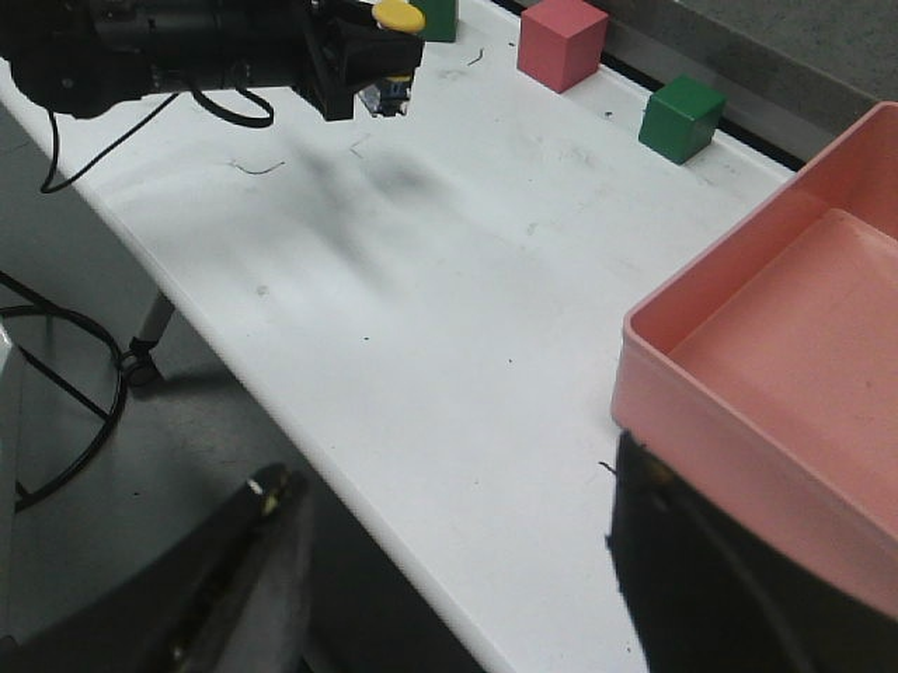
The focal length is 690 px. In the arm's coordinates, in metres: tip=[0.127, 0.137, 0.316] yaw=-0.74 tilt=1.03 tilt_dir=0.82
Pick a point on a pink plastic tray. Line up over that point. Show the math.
Pink plastic tray: pixel (759, 370)
Going straight down, the gripper lands: below the picture
Error right in the picture ≈ 0.217 m
Error up in the picture ≈ 0.227 m
Picture right, in the arm's axes = (cos(yaw), sin(yaw)) = (cos(-0.74), sin(-0.74)) = (0.738, -0.674)
Picture up, in the arm's axes = (-sin(yaw), cos(yaw)) = (0.674, 0.738)
Move = error right × picture right + error up × picture up = 0.217 × (0.738, -0.674) + 0.227 × (0.674, 0.738) = (0.313, 0.021) m
New position = tip + move = (0.127, 0.137) + (0.313, 0.021) = (0.440, 0.158) m
Distance to move = √(0.313² + 0.021²) = 0.314 m
Already lined up (within 0.02 m)? 0.314 ≥ 0.02, so no
